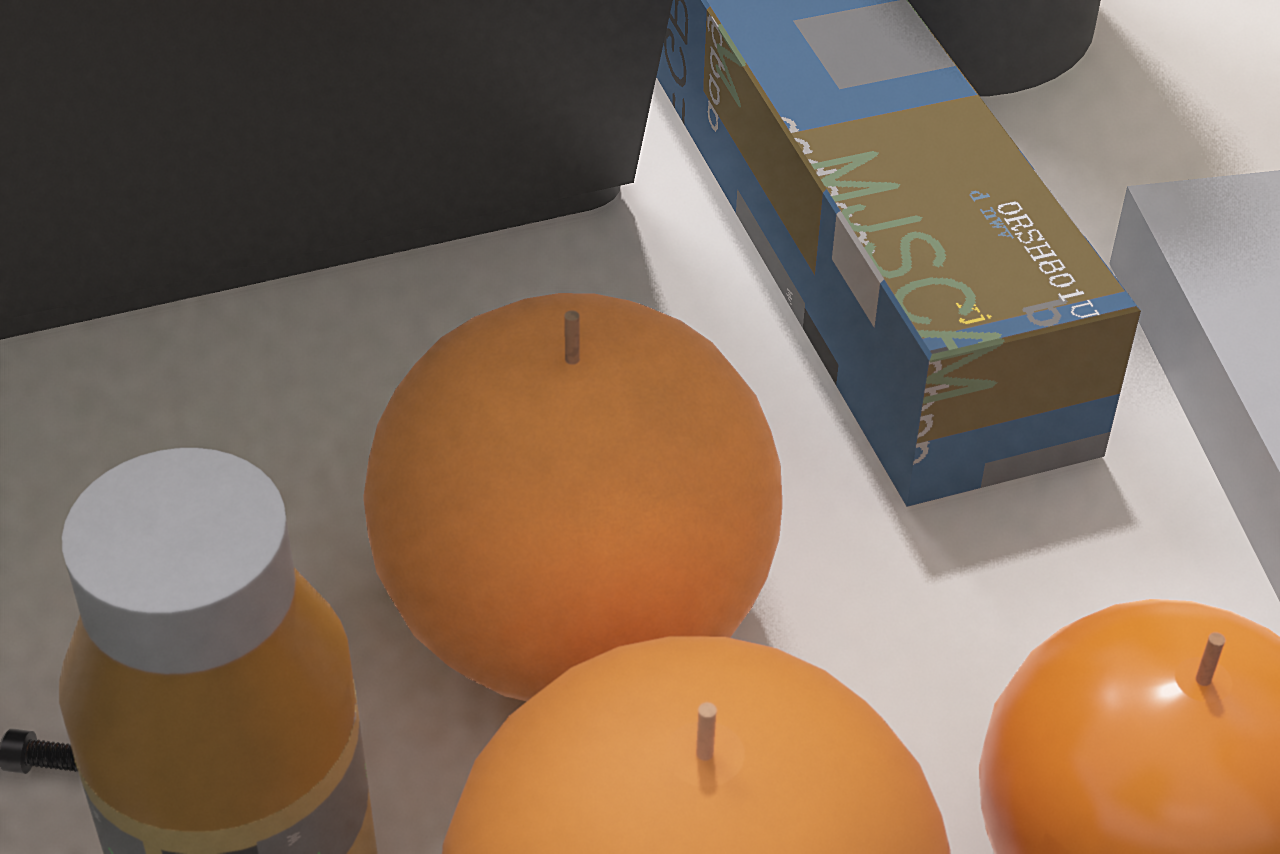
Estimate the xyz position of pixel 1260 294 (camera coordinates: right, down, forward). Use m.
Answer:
(0.131, -0.028, 0.442)

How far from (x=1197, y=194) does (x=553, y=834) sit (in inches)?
9.59

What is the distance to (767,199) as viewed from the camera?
469 millimetres

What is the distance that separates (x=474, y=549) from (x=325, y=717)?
5.5 cm

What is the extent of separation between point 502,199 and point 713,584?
14.9 cm

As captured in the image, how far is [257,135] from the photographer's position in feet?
1.392

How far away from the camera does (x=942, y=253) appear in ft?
1.377

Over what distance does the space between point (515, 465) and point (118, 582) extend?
85 millimetres

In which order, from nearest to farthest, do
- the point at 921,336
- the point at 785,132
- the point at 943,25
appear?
the point at 921,336 < the point at 785,132 < the point at 943,25

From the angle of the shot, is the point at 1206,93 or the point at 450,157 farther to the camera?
the point at 1206,93

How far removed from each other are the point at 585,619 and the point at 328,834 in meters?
0.059

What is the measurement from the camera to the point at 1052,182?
0.504 metres

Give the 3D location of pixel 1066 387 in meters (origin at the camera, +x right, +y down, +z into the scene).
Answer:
(0.085, -0.008, 0.419)

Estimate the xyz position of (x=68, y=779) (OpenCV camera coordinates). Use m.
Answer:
(-0.103, 0.064, 0.380)

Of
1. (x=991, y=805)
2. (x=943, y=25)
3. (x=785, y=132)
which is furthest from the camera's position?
(x=943, y=25)

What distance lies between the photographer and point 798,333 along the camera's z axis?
18.33 inches

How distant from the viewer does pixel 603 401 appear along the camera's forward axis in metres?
0.352

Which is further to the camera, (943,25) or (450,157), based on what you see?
(943,25)

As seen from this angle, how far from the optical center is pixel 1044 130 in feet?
1.700

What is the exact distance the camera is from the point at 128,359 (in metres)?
0.457

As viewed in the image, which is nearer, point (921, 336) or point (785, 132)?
point (921, 336)

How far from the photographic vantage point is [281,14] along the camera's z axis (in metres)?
0.393

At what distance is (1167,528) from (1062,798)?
114 millimetres
